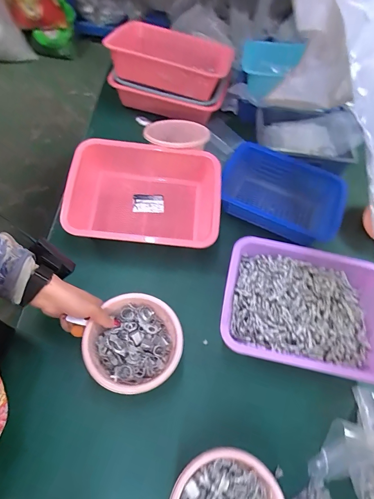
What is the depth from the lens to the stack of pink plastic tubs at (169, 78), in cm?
81.6
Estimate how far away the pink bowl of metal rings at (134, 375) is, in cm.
50.0
